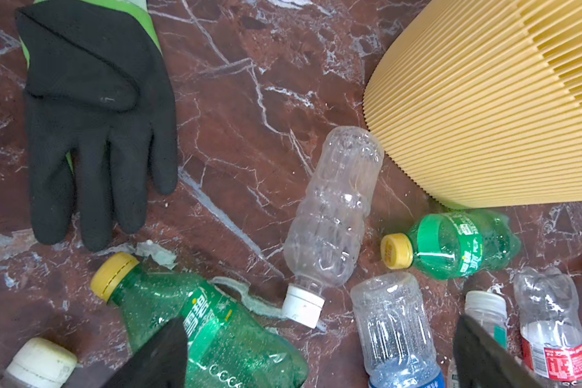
To slide the green bottle at pixel (246, 372) away from the black rubbery glove, which way do I push it, right or left, from the camera's view?
1) left 2) right
=> 2)
Scanning upward from the bottom edge of the image, which of the green bottle at pixel (246, 372) or the black rubbery glove do you hit last?
1) the green bottle 2) the black rubbery glove
=> 2)
Which side of the green bottle at pixel (246, 372) would I tap, left or right as seen in the image, to move it closer to the black rubbery glove?
1) right 2) left
=> 1)
